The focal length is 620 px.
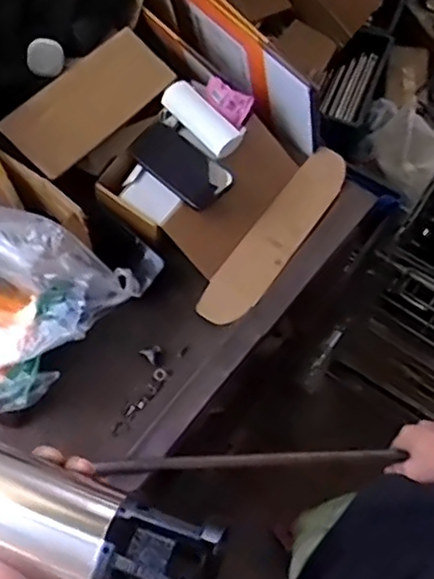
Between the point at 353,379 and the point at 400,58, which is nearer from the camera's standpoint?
the point at 353,379

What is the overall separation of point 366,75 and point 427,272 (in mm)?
1258

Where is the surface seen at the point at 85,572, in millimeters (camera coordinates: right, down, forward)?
(-70, 150, 329)

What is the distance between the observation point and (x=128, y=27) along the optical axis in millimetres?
1027

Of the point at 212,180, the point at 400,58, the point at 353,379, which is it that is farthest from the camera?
the point at 400,58

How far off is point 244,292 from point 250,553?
2.345ft

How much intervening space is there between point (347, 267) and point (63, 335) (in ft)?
3.72

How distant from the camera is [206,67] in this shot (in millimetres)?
1012

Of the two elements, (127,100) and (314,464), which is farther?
(127,100)

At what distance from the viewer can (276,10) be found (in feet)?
6.15

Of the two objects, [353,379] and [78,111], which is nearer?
[78,111]

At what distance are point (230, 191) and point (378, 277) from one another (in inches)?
38.79

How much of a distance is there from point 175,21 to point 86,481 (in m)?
0.92

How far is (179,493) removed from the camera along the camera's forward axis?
138.3 cm

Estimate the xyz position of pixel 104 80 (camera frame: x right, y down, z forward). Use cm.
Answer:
(-18.8, -34.5, 100.7)

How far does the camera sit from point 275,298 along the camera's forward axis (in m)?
0.94

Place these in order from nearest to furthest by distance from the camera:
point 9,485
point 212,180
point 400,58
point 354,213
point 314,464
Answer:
point 9,485, point 314,464, point 212,180, point 354,213, point 400,58

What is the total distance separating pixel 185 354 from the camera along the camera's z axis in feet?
2.96

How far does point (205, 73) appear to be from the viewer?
1.02 m

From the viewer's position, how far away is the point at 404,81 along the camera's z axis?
83.43 inches

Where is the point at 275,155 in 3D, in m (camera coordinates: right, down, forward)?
(0.091, -0.216, 1.009)

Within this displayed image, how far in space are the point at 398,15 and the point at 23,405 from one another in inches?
85.23

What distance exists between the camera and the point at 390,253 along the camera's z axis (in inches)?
42.17
